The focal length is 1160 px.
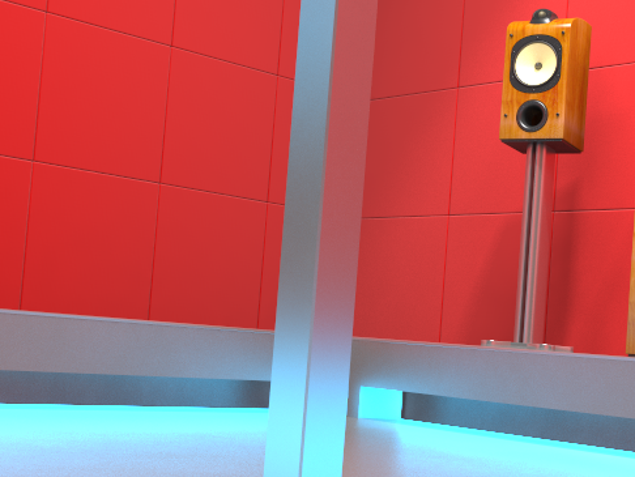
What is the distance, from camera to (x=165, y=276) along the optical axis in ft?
13.8

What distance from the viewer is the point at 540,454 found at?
2795mm

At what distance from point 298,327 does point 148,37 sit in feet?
12.5

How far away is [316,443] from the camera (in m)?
0.49

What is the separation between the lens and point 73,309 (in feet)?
13.0

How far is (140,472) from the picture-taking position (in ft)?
6.21

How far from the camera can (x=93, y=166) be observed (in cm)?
402

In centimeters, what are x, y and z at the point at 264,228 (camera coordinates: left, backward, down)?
(20, -452, -4)

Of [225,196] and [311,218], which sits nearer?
[311,218]

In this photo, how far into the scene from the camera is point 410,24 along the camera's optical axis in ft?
15.6

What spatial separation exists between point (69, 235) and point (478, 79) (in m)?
1.65

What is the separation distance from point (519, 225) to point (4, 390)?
1966 millimetres

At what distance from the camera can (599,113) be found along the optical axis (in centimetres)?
401

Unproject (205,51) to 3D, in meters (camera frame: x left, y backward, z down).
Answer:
(0.41, -4.34, -0.69)

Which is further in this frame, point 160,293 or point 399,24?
point 399,24

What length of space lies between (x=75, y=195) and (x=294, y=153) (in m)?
3.55

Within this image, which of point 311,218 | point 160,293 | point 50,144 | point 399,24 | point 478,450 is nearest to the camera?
point 311,218

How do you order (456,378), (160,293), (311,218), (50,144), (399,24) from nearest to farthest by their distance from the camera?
(311,218)
(456,378)
(50,144)
(160,293)
(399,24)

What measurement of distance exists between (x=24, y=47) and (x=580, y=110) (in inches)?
71.4

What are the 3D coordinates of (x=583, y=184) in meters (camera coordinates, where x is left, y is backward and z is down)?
(-0.93, -4.02, -0.19)

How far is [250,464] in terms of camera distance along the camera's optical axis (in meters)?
2.12

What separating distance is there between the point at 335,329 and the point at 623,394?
2540mm

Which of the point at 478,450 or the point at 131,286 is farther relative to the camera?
the point at 131,286
